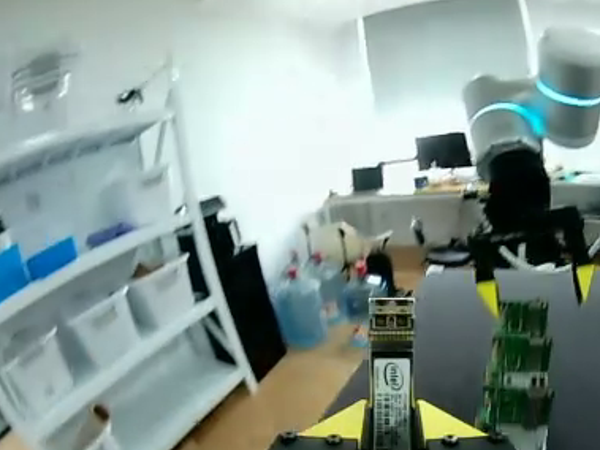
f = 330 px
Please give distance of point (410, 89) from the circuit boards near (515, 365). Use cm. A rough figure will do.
Roughly 319 cm.
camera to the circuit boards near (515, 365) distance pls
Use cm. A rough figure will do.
Roughly 26 cm.
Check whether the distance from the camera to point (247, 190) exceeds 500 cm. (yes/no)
No.
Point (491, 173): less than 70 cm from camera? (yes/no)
Yes.
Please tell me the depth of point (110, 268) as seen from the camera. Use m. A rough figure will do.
Roughly 1.57 m.
